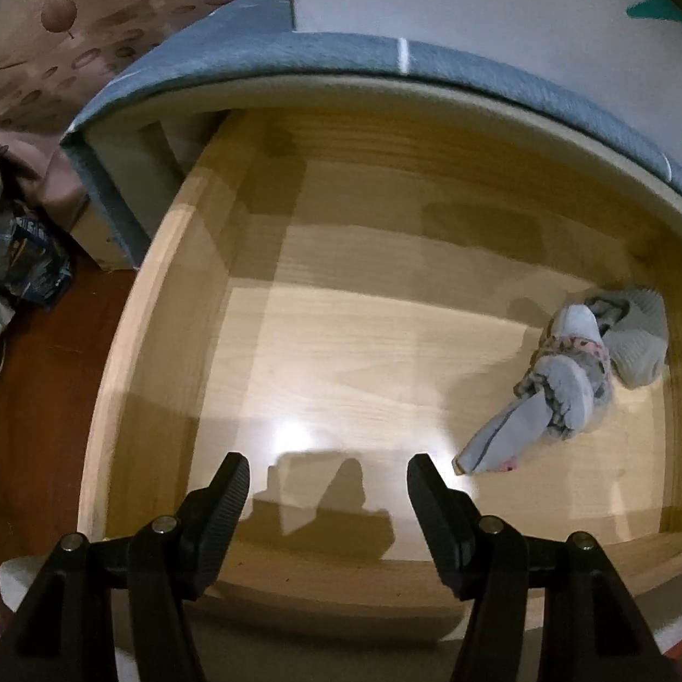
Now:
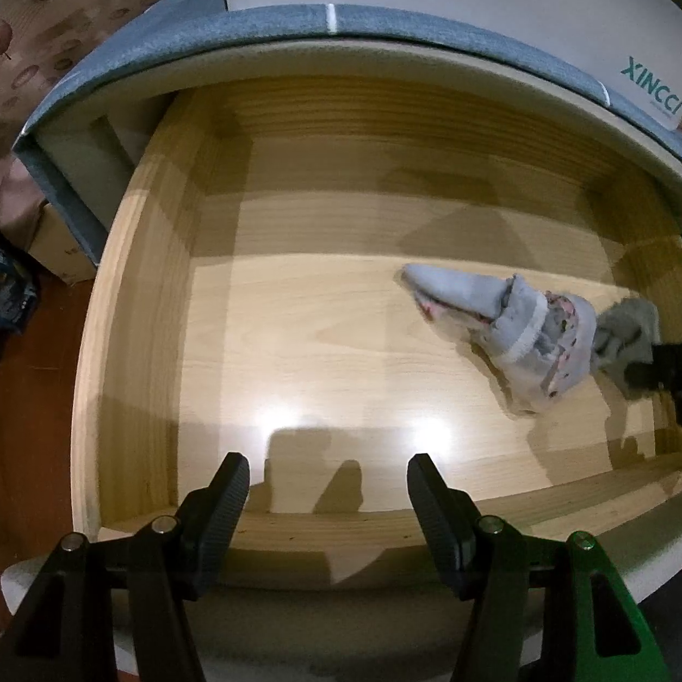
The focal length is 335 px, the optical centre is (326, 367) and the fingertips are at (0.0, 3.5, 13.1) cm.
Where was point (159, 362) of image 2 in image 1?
[185, 376]
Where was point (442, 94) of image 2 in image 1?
[502, 143]
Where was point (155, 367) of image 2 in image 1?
[180, 383]
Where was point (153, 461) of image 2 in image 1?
[165, 473]
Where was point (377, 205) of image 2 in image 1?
[420, 248]
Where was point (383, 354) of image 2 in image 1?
[406, 405]
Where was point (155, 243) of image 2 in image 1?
[196, 259]
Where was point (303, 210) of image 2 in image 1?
[347, 244]
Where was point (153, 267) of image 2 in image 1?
[191, 284]
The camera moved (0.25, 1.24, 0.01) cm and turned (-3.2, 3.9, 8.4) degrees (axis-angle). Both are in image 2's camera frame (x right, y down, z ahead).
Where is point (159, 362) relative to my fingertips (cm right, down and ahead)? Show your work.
Match in image 1: (185, 376)
Lens distortion: too large to triangulate
Estimated depth ≈ 16.2 cm
Right of the camera ≈ -8.9 cm
Down from the camera ≈ -0.3 cm
Offset = (right, down, depth) − fingertips = (-8.9, -0.3, 16.2) − (0.0, 3.5, 13.1) = (-8.9, -3.8, 3.1) cm
If I closed now, would that point be between the fingertips? no
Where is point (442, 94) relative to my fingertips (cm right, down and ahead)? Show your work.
Match in image 1: (502, 143)
Lens distortion: too large to triangulate
Estimated depth ≈ 17.9 cm
Right of the camera ≈ 8.8 cm
Down from the camera ≈ -20.6 cm
Offset = (right, down, depth) − fingertips = (8.8, -20.6, 17.9) − (0.0, 3.5, 13.1) = (8.8, -24.1, 4.8) cm
If I closed now, would that point be between the fingertips? no
